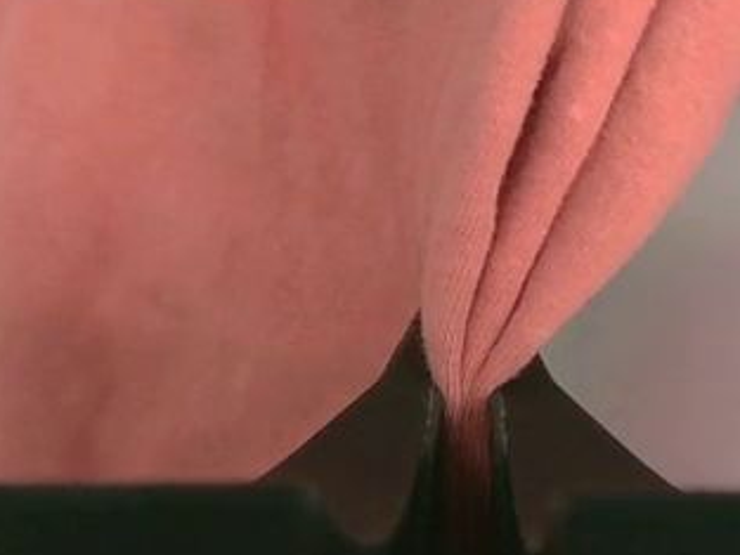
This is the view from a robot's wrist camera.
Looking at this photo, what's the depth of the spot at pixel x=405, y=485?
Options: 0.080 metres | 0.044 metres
0.080 metres
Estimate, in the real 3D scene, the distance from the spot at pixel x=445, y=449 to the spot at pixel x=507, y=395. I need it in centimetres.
1.3 centimetres
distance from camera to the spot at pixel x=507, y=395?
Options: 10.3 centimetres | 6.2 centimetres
10.3 centimetres
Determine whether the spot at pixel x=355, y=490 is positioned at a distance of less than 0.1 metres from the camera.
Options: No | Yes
Yes
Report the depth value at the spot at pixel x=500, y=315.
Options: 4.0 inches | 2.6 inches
4.0 inches
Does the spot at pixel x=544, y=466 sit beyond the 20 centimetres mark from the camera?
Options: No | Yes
No
